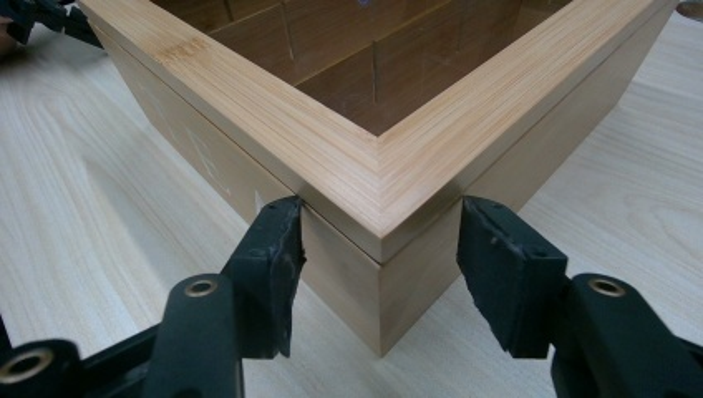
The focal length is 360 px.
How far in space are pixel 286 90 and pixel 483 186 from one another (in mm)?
61

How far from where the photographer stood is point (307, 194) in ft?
0.278

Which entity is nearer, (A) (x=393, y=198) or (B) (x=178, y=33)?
(A) (x=393, y=198)

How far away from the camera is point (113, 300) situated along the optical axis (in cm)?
17.2

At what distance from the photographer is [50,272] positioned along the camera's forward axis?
7.27 inches

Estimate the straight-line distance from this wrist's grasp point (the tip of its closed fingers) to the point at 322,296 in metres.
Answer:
0.061

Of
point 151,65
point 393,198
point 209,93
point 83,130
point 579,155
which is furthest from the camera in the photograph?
point 83,130

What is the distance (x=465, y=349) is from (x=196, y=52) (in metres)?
0.153

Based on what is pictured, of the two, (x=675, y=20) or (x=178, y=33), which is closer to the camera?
(x=178, y=33)

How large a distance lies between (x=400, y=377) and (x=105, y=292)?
0.478ft

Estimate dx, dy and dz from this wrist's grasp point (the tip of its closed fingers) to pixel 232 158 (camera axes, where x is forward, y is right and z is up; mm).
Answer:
(13, -50, 21)

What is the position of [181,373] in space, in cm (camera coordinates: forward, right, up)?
(4.7, -2.2, -2.3)

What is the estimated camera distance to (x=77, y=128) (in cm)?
26.4

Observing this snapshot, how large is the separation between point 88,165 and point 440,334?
0.789 feet

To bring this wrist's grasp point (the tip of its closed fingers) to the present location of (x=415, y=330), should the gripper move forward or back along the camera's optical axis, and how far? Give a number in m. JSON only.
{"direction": "forward", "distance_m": 0.039}

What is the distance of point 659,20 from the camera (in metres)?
0.178

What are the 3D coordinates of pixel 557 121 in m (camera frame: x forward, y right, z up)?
(0.132, 0.076, 0.028)

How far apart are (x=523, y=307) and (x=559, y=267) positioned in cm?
1.0

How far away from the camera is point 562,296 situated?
0.067 m

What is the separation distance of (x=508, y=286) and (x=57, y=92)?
37.5cm

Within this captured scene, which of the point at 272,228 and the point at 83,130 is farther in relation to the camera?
the point at 83,130

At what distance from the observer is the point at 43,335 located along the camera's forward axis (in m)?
0.164

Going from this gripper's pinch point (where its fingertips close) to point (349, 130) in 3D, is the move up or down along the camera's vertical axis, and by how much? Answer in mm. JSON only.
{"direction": "up", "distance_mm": 23}

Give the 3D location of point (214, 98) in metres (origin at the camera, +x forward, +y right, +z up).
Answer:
(0.102, -0.038, 0.028)

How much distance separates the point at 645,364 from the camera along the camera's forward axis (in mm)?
48

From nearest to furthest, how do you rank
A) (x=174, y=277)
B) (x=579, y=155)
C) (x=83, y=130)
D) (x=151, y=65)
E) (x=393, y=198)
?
1. (x=393, y=198)
2. (x=151, y=65)
3. (x=174, y=277)
4. (x=579, y=155)
5. (x=83, y=130)

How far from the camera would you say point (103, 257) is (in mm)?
188
